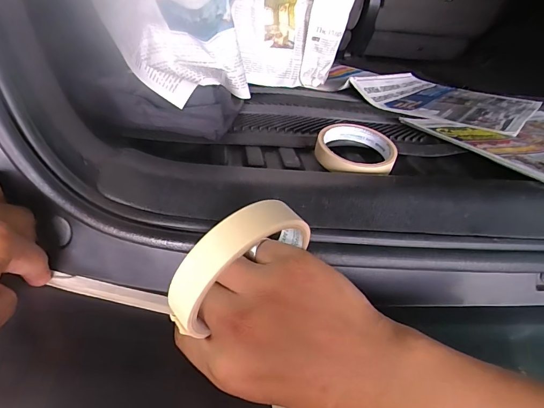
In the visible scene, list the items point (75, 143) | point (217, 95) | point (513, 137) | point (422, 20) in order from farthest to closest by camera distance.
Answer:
point (422, 20), point (513, 137), point (217, 95), point (75, 143)

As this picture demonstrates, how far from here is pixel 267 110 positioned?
534 mm

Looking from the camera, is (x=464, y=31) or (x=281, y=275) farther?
(x=464, y=31)

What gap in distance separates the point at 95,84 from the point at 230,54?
15.8cm

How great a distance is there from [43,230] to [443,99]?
691 mm

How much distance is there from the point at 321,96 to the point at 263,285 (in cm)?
51.6

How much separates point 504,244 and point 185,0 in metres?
0.426

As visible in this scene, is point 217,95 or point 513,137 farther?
point 513,137

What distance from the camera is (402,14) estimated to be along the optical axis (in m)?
1.401

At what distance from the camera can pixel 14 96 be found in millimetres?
259

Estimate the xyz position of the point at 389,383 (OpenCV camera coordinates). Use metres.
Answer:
(0.063, 0.097, 0.198)

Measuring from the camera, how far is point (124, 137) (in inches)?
16.16

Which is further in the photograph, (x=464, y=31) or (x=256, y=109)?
(x=464, y=31)

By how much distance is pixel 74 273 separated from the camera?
295 mm

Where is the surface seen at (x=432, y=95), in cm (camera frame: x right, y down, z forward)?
(32.2, -21.8, 73.6)

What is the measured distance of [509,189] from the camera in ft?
1.109

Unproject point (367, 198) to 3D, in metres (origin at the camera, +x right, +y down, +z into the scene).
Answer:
(0.079, -0.004, 0.304)

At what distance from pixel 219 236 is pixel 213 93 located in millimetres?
265

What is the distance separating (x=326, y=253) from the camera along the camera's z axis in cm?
27.7

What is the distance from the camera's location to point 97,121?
15.70 inches

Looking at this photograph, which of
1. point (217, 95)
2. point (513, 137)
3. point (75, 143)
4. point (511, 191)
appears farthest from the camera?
point (513, 137)

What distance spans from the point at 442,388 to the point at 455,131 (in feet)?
1.343

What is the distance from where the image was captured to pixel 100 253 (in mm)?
296
